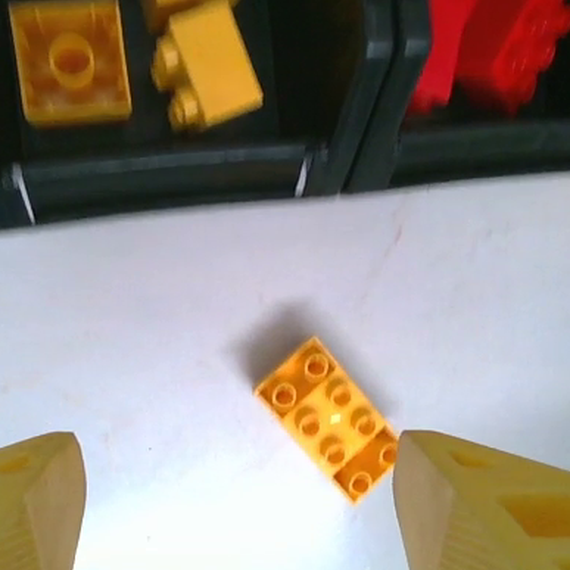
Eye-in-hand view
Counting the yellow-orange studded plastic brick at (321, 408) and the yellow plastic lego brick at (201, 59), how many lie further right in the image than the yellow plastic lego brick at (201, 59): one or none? One.
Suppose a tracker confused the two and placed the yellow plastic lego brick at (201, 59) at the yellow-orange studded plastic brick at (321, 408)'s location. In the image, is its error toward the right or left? Right.
